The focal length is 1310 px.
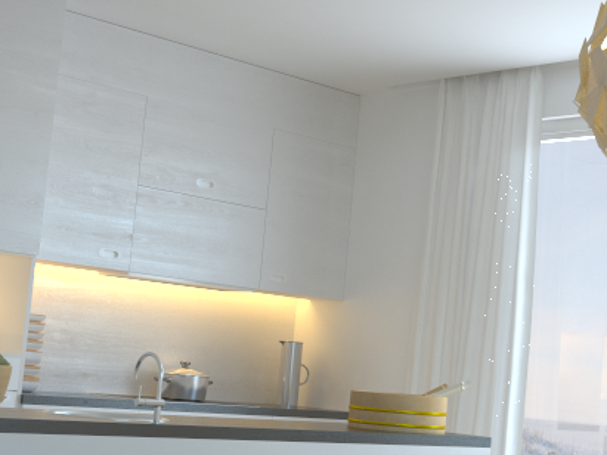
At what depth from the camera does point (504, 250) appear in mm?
6268

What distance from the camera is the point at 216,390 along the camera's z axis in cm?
710

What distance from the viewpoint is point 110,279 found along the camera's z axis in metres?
6.68

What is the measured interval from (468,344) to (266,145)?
1.52 metres

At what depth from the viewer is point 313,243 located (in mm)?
7073

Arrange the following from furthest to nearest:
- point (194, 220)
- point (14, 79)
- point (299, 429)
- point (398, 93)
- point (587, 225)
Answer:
point (398, 93)
point (194, 220)
point (587, 225)
point (14, 79)
point (299, 429)

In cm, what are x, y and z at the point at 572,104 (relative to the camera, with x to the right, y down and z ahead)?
(129, -59, 620)

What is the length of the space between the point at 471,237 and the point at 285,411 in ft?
4.26

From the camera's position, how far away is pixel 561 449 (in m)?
6.07

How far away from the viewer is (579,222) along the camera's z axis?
6.18 metres

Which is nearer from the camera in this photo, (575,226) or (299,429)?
(299,429)

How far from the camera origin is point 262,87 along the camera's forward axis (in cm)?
686

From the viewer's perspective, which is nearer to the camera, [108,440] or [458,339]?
[108,440]

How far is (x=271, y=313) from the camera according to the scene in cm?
737

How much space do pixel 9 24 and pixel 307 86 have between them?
6.18 ft

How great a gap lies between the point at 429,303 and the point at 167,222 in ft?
4.52

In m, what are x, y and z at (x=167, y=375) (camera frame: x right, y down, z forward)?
(-0.68, 0.75, 6.66)

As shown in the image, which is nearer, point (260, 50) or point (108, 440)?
point (108, 440)

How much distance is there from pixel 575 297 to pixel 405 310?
1034mm

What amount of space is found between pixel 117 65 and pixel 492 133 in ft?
6.06

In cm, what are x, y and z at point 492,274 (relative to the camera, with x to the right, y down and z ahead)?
(92, 23, 630)

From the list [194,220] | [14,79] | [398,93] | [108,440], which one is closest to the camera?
[108,440]

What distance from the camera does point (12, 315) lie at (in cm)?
581
